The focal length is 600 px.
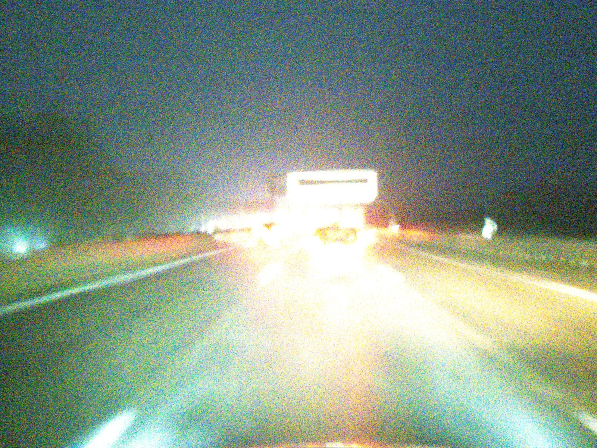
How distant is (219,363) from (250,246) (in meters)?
26.4

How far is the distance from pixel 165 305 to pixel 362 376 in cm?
581

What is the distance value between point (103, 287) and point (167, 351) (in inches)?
304

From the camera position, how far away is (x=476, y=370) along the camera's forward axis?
21.0 feet

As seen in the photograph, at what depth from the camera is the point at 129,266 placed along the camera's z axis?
2090cm

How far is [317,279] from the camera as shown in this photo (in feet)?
49.0

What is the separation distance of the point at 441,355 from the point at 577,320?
3934 mm

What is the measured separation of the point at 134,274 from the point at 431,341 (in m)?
11.7

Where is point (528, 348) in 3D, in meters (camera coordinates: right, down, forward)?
(2.94, 1.52, 7.58)

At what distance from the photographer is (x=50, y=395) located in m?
5.52

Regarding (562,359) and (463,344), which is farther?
(463,344)

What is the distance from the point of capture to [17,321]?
946 centimetres

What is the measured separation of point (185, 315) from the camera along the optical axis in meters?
10.2

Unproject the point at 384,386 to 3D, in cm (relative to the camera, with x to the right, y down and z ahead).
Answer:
(84, 150, 580)

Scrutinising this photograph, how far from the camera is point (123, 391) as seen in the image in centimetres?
566

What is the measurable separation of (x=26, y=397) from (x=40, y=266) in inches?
402

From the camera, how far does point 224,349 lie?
24.2 feet

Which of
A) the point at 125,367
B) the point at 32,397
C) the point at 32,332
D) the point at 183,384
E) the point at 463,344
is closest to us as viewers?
the point at 32,397

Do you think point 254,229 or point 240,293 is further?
point 254,229

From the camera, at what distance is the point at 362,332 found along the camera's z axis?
8536mm

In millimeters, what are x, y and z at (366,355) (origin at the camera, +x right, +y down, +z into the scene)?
(804, 1489, 7111)

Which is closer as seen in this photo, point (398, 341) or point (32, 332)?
point (398, 341)

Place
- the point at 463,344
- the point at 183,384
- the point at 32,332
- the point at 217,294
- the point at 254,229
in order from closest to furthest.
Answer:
the point at 183,384, the point at 463,344, the point at 32,332, the point at 217,294, the point at 254,229
